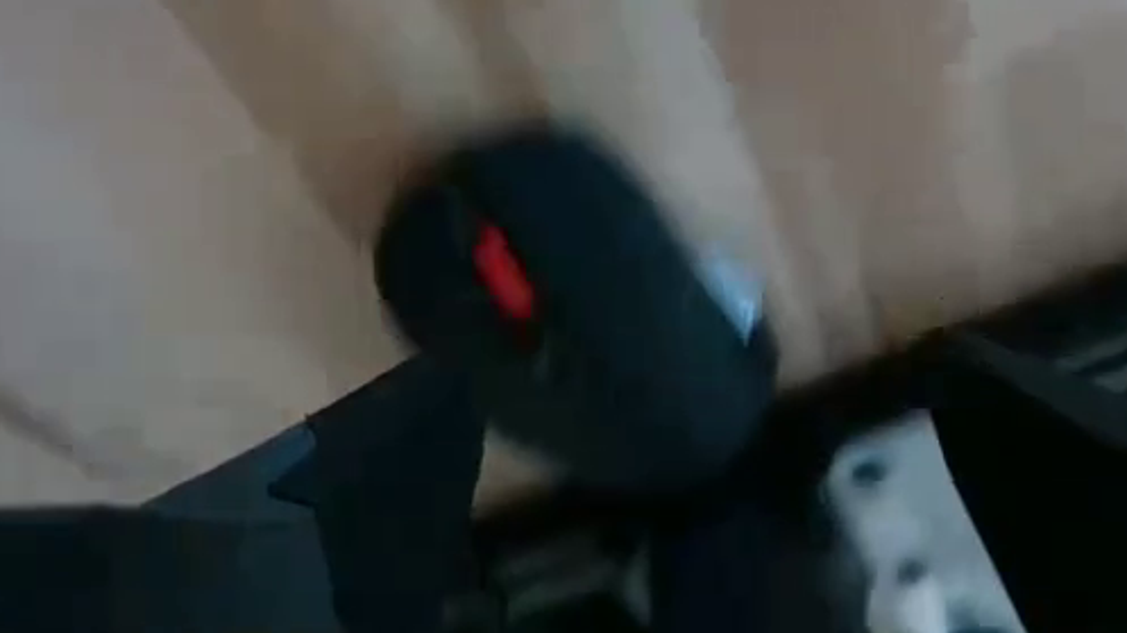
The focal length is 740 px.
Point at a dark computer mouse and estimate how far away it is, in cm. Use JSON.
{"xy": [540, 277], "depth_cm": 13.6}
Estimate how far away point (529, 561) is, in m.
0.200
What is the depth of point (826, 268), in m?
0.176
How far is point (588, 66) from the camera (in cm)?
14.0
